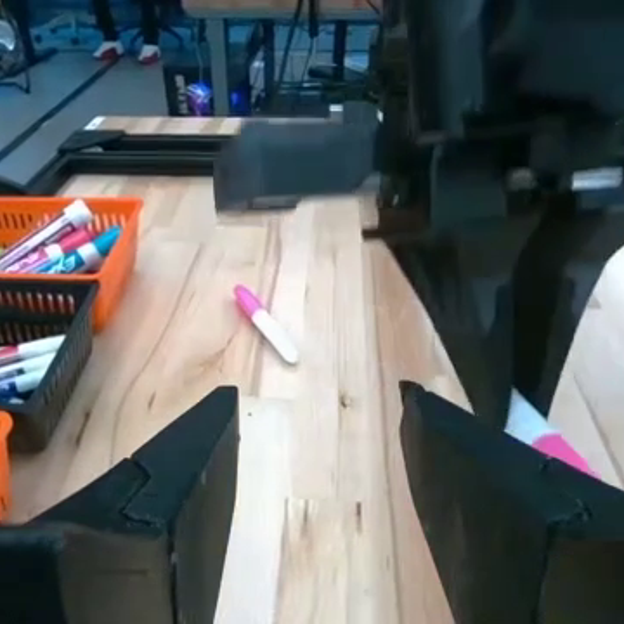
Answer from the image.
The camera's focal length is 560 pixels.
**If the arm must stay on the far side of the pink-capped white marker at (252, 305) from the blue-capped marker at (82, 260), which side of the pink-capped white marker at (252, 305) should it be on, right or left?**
Right

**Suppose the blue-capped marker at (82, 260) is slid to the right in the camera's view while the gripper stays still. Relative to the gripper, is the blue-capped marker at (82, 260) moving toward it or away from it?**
Toward it

